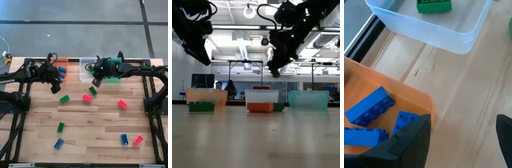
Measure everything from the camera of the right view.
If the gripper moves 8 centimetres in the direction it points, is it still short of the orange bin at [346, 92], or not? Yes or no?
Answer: yes
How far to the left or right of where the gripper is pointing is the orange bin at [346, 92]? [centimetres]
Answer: left 18.8 centimetres
